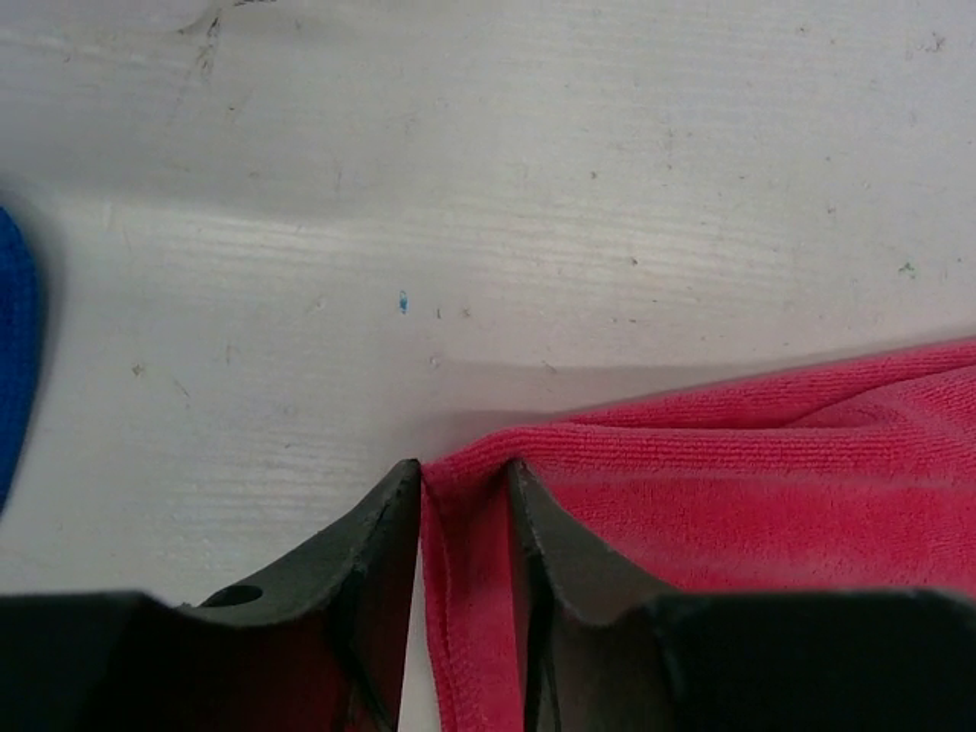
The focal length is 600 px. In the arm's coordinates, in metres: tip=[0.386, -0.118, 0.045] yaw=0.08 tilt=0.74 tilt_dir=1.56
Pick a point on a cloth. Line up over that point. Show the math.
Cloth: at (828, 476)
Going straight down, the gripper lands at: (462, 452)
Gap right in the image ≈ 0.114 m
Gap up in the image ≈ -0.012 m
Image right, in the arm's axes = (cos(yaw), sin(yaw)) = (cos(0.08), sin(0.08)) = (0.997, 0.080)
Image up, in the arm's axes = (-sin(yaw), cos(yaw)) = (-0.080, 0.997)
Move = gap right × image right + gap up × image up = 0.114 × (0.997, 0.080) + (-0.012) × (-0.080, 0.997) = (0.115, -0.003) m
Goal = tip + move = (0.386, -0.118) + (0.115, -0.003) = (0.501, -0.121) m
Distance to move = √(0.115² + (-0.003)²) = 0.115 m
Already lined up (within 0.02 m)? 0.115 ≥ 0.02, so no
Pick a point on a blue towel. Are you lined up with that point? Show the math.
Blue towel: at (19, 273)
Going straight down, the gripper lands at: (462, 452)
Gap right in the image ≈ -0.116 m
Gap up in the image ≈ 0.048 m
Image right, in the arm's axes = (cos(yaw), sin(yaw)) = (cos(0.08), sin(0.08)) = (0.997, 0.080)
Image up, in the arm's axes = (-sin(yaw), cos(yaw)) = (-0.080, 0.997)
Move = gap right × image right + gap up × image up = -0.116 × (0.997, 0.080) + 0.048 × (-0.080, 0.997) = (-0.119, 0.039) m
Goal = tip + move = (0.386, -0.118) + (-0.119, 0.039) = (0.267, -0.079) m
Distance to move = √((-0.119)² + 0.039²) = 0.125 m
Lined up (within 0.02 m)? 0.125 ≥ 0.02, so no
